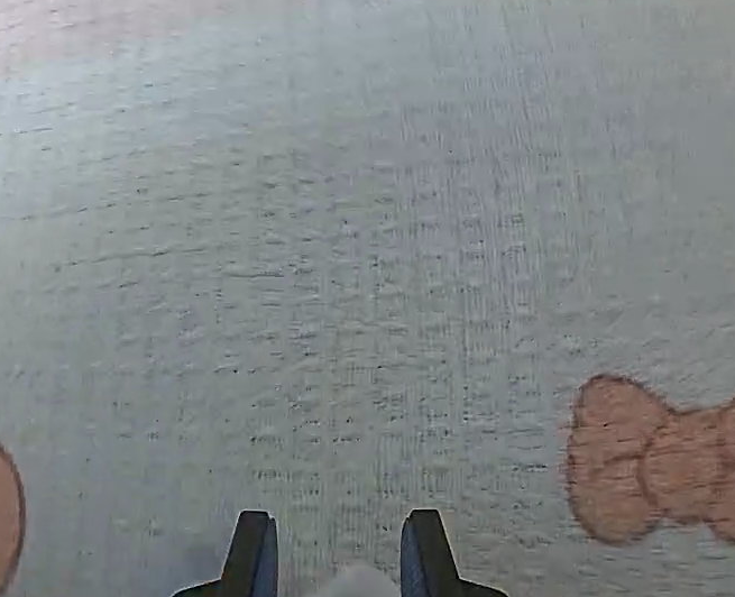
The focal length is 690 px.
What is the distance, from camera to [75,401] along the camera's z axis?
0.238 meters

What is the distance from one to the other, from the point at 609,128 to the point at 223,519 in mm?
184

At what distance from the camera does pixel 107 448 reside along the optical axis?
0.752 feet

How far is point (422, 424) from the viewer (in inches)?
8.28

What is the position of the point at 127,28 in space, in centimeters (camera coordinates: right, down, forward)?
(-9.9, -11.5, 26.3)

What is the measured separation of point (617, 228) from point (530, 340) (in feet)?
0.155

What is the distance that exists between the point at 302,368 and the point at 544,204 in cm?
9.6

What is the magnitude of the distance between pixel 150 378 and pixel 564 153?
0.537 ft

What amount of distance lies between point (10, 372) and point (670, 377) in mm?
239

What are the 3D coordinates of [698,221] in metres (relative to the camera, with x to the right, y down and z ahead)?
(0.108, -0.026, 0.208)

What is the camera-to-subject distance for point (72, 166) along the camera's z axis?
26.6cm

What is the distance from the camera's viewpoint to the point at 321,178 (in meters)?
0.244

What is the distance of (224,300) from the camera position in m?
0.239

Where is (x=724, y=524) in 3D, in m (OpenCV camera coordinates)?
(0.107, 0.065, 0.178)

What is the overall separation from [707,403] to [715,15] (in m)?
0.148

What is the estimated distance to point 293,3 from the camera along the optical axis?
0.261 metres

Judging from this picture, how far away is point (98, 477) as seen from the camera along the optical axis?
226mm

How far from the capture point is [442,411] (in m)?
0.210
